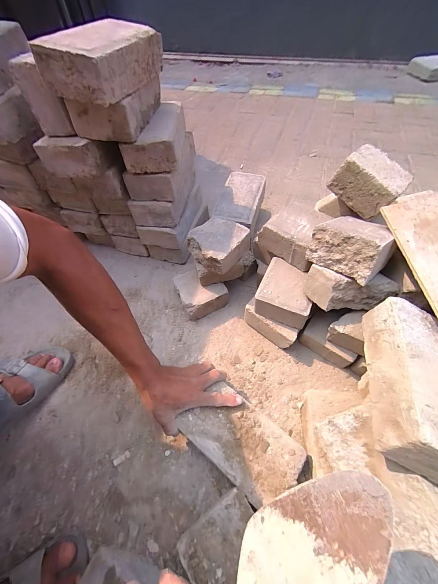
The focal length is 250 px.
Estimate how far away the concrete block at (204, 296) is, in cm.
61.4
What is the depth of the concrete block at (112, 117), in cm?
48.6
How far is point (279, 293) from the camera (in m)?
0.486
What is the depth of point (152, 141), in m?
0.501
